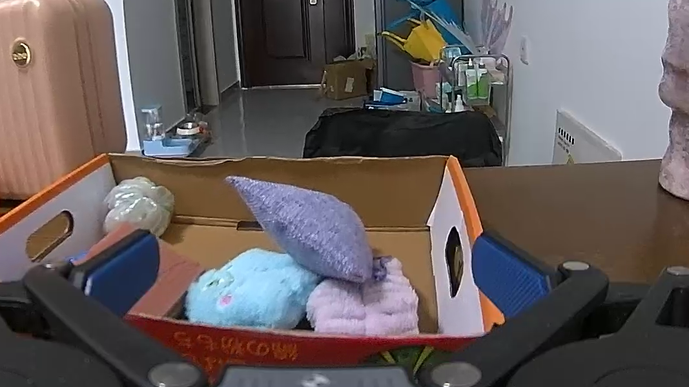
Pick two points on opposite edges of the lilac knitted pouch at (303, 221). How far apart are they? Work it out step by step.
True size ≈ 9.3 cm
Edges: (226, 178), (372, 261)
Apparent size = √((372 - 226)² + (261 - 178)²) = 168 px
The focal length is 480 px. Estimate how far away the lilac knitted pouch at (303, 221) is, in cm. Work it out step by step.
Distance from the camera = focal length × true size / apparent size = 480 × 9.3 / 168 = 26.6 cm
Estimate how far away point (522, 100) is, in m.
1.752
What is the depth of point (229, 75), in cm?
461.9
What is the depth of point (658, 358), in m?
0.050
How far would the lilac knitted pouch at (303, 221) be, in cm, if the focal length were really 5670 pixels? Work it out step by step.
Distance from the camera = focal length × true size / apparent size = 5670 × 9.3 / 168 = 313.9 cm
